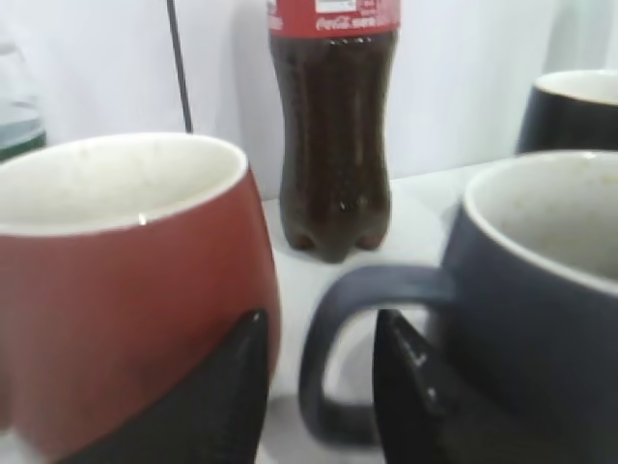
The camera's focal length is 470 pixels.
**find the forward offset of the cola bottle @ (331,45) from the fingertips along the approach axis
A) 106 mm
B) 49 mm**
A

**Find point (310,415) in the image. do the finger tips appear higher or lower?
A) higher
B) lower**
A

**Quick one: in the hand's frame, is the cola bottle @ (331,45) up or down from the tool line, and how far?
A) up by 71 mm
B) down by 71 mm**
A

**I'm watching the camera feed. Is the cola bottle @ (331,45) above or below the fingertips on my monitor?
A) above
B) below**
A

